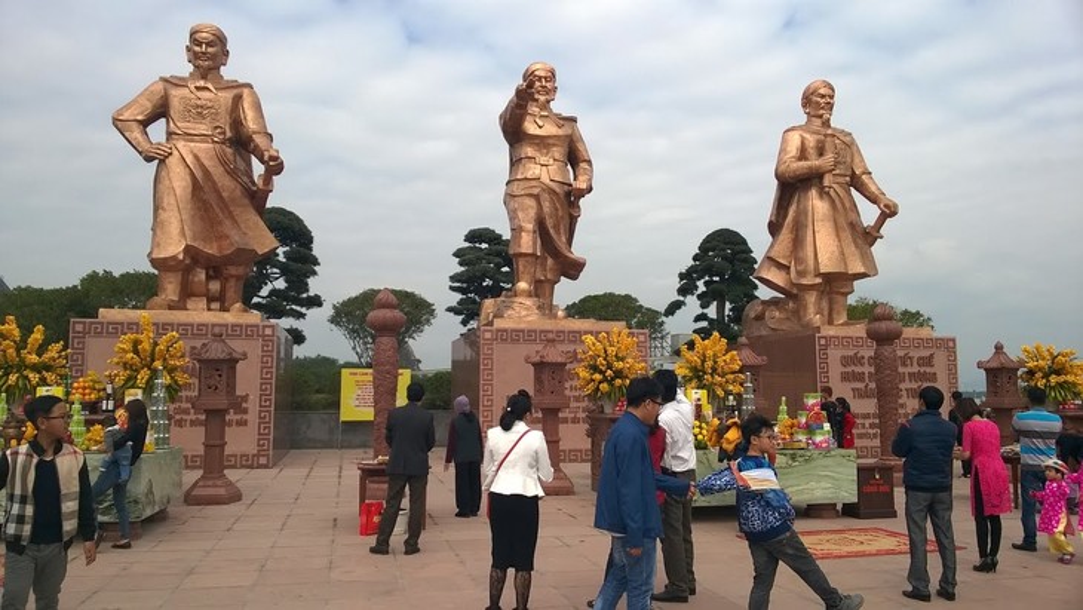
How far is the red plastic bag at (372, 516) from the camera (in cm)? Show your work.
Endpoints: (372, 500), (368, 536)
Real size ≈ 31.3 cm
Apparent size = √((372 − 368)² + (536 − 500)²) = 36 px
Focal length ≈ 840 px
Depth = focal length × real size ÷ apparent size = 840 × 31.3 ÷ 36 = 730.3 cm
